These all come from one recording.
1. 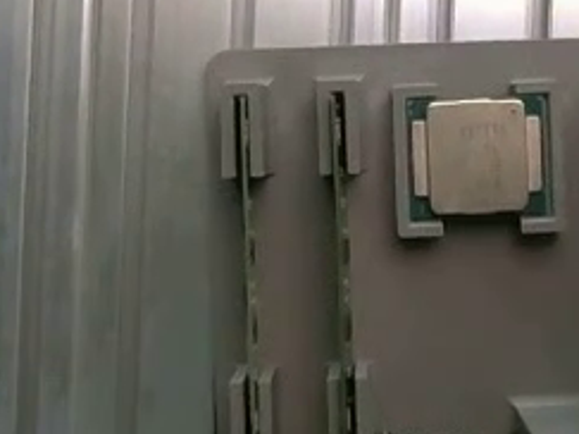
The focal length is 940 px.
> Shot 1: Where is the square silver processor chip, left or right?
right
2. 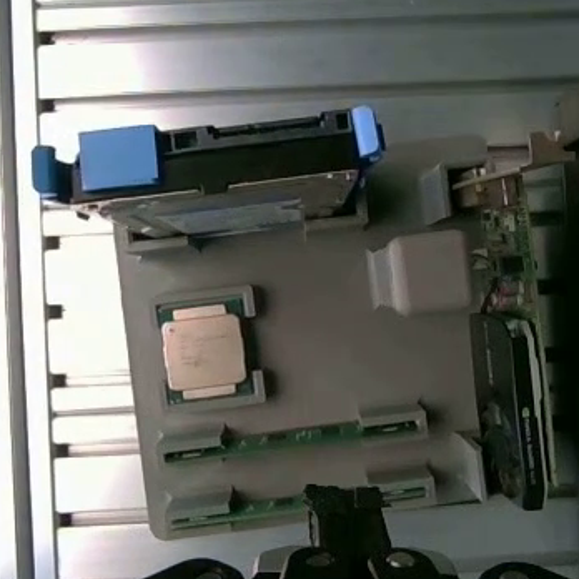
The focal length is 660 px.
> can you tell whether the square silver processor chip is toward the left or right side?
left
